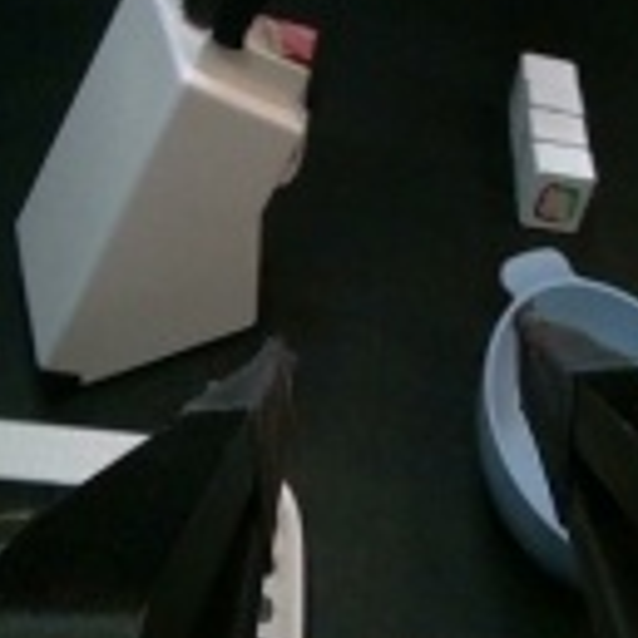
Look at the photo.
**Question:** depth of the surface at (x=477, y=511)
(in cm) Use a full sentence.
**Answer:** The surface at (x=477, y=511) has a depth from the camera of 38.0 centimetres.

**Question:** Is the surface at (x=106, y=343) located more distant from the camera compared to the white block near (x=556, y=136)? Reply YES or NO.
**Answer:** NO

**Question:** Work out whether the surface at (x=150, y=348) or the surface at (x=403, y=264) is the more distant one. Use a full sentence.
**Answer:** Between the surface at (x=150, y=348) and the surface at (x=403, y=264), the greater distance from the camera belongs to the surface at (x=403, y=264).

**Question:** How far is the surface at (x=150, y=348) from the white block near (x=556, y=136), in cm? Use a full sentence.
**Answer:** Going straight from the surface at (x=150, y=348) to the white block near (x=556, y=136) covers 25.6 centimetres.

**Question:** Need depth of the surface at (x=343, y=398) from the camera. (in cm) Use a full sentence.
**Answer:** The z-distance from the camera to the surface at (x=343, y=398) is 40.6 centimetres.

